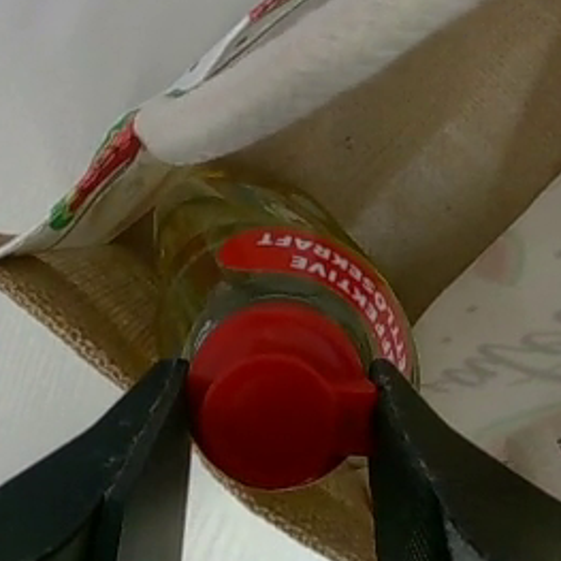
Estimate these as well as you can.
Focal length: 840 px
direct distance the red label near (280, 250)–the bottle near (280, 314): 3.9 centimeters
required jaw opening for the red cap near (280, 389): 2.8 centimeters
